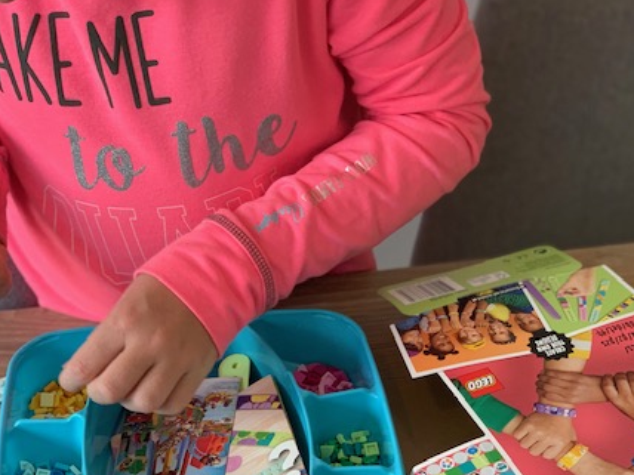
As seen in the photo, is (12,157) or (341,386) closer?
(341,386)

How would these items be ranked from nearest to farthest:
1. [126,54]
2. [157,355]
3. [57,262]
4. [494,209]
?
[157,355] → [126,54] → [57,262] → [494,209]

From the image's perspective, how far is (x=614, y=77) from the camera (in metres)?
0.99

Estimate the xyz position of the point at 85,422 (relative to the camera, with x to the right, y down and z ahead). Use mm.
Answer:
(-148, 118, 569)

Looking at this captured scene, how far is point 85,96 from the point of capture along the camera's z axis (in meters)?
0.67

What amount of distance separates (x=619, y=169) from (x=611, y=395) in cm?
55

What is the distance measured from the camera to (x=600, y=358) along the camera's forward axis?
61cm

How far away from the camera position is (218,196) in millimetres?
717

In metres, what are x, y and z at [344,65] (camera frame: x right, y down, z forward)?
(0.02, -0.13, 0.70)

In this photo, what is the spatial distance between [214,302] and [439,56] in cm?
24

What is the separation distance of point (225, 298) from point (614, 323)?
27 cm

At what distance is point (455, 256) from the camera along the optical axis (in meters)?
1.09

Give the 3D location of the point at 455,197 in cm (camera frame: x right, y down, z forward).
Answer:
(16, -5, 106)

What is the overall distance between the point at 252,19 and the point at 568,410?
339 millimetres

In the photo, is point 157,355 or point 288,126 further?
point 288,126

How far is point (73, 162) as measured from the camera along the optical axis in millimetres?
708

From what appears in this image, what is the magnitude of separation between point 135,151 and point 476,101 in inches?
10.3

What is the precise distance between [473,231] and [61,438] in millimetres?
621

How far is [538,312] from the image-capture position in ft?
2.12

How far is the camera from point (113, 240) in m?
0.76

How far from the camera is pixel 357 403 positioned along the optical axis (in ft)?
1.95

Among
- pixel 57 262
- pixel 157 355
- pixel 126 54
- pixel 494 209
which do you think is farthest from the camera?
pixel 494 209

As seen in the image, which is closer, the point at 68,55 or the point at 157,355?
the point at 157,355
